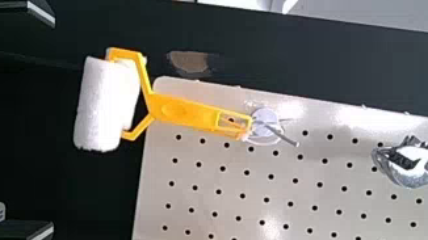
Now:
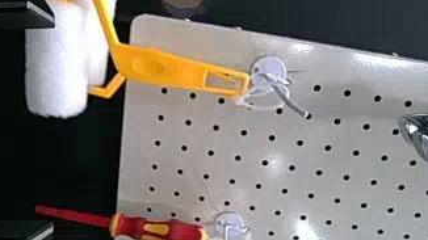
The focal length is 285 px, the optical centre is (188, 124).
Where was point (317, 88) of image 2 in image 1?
[304, 133]
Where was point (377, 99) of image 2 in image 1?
[354, 141]
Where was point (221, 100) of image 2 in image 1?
[226, 144]
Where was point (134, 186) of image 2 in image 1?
[149, 225]
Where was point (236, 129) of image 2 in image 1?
[240, 169]
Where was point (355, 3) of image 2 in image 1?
[327, 68]
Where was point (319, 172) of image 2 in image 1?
[315, 207]
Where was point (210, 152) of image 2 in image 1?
[218, 191]
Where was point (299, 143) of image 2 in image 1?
[295, 181]
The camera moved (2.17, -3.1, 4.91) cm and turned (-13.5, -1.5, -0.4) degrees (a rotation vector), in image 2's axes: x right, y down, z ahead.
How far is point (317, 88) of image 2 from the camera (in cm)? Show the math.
Same point in image 1: (304, 133)
Lens distortion: small
Corrected for the turn = (304, 133) rotated by (13.5, 1.5, 0.4) degrees = (315, 66)
Parallax in y = 66 - 88 = -22 px
Pixels from centre = 66 - 124 = -58 px
Depth = (focal length * move down - pixels from centre * move ahead) / parallax = (285 * (-3.1) - (-58) * 4.91) / (-22) = (-883.5 - (-284.78)) / (-22) = -598.72 / (-22) = 27.2 cm
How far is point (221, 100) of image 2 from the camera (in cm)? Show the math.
Same point in image 1: (226, 144)
Lens distortion: small
Corrected for the turn = (226, 144) rotated by (13.5, 1.5, 0.4) degrees = (234, 77)
Parallax in y = 77 - 100 = -23 px
Pixels from centre = 77 - 124 = -47 px
Depth = (focal length * move down - pixels from centre * move ahead) / parallax = (285 * (-3.1) - (-47) * 4.91) / (-23) = (-883.5 - (-230.77)) / (-23) = -652.73 / (-23) = 28.4 cm
